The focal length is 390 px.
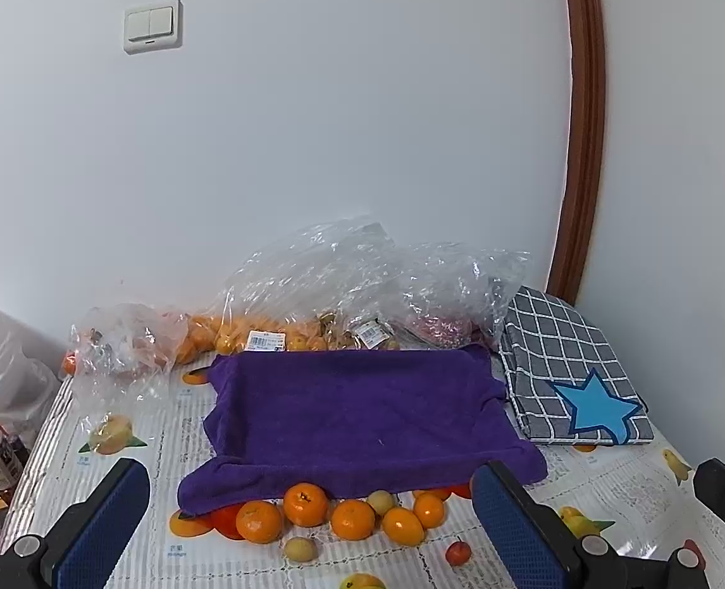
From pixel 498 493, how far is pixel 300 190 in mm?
581

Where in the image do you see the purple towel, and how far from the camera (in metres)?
[356, 419], 0.459 metres

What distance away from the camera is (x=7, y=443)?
13.26 inches

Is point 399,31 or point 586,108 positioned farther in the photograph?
point 586,108

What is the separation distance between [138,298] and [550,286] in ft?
2.82

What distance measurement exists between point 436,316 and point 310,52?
468 mm

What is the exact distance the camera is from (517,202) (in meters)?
0.74

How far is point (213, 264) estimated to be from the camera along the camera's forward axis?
0.61m

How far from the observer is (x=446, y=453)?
41.5 cm

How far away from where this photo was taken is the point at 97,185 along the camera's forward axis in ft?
1.63

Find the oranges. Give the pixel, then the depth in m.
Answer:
(353, 518), 0.303 m

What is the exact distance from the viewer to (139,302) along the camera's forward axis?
1.940 feet

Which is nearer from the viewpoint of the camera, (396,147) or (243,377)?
(243,377)

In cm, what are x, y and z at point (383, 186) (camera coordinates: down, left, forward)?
(-18.6, -3.9, 65.1)

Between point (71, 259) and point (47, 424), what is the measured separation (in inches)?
11.56

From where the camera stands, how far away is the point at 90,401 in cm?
36.4

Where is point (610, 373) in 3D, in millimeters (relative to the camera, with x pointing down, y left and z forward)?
(113, -422, 549)

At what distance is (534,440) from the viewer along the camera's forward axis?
17.02 inches

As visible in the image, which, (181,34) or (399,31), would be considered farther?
(399,31)
